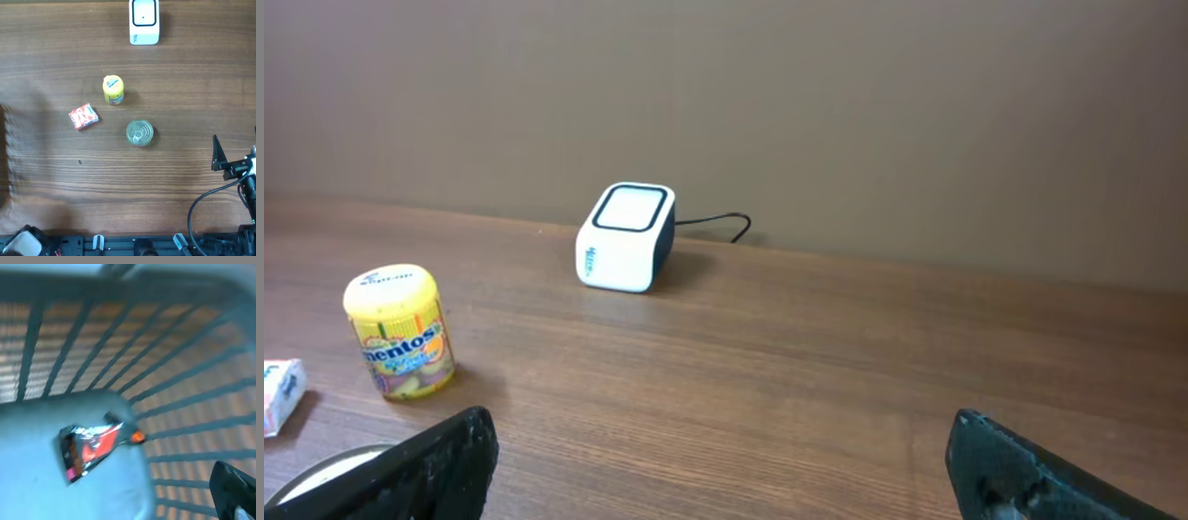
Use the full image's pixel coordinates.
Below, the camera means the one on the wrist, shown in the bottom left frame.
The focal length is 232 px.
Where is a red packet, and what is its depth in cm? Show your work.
Pixel: (95, 446)
Opposite edges: (63, 458), (125, 422)
Apparent span = sqrt((125 - 63)^2 + (458 - 422)^2) = 72 px
Actual span: about 11.6 cm
Depth = focal length * actual span / apparent span = 232 * 11.6 / 72 = 37.4 cm
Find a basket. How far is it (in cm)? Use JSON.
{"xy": [202, 371], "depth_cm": 27.0}
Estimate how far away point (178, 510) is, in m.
0.326
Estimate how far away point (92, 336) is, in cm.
21.3
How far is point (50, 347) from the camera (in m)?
0.211
